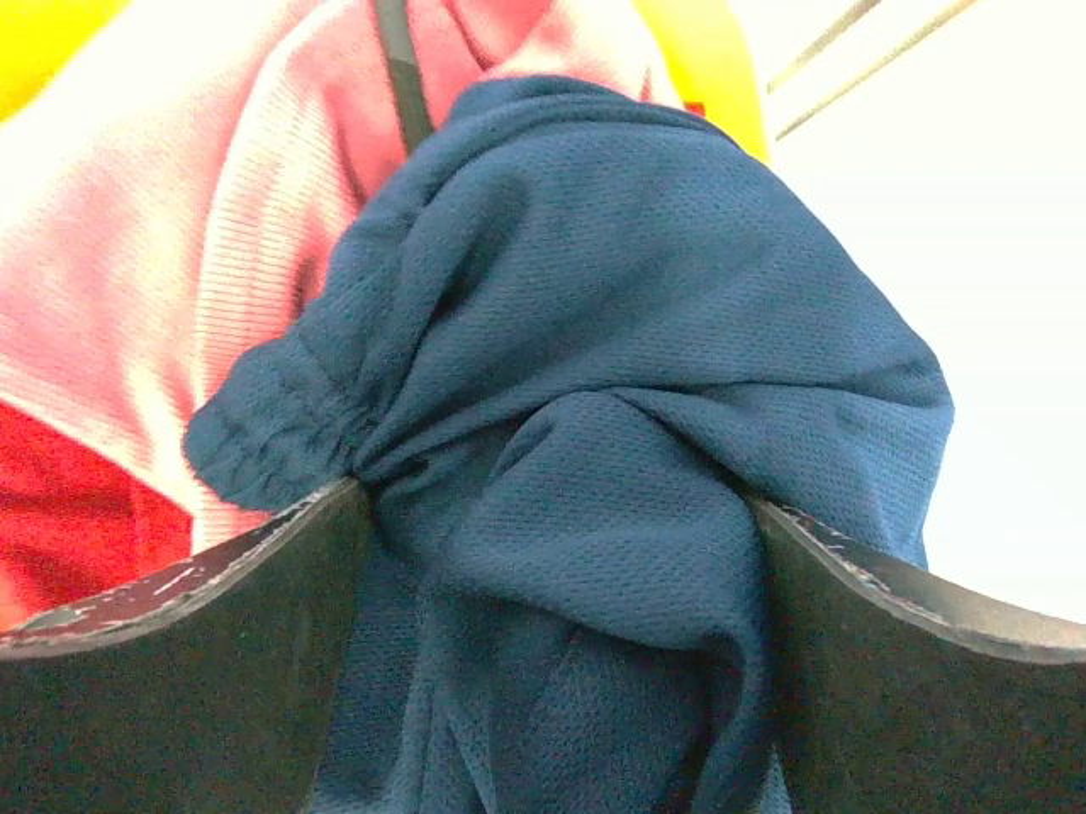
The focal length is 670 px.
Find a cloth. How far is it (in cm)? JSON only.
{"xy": [187, 173], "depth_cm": 14.4}
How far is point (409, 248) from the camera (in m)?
0.127
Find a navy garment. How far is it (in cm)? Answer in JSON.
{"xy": [582, 321], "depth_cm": 12.6}
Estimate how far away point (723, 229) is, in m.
0.127
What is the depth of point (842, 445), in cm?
12.0
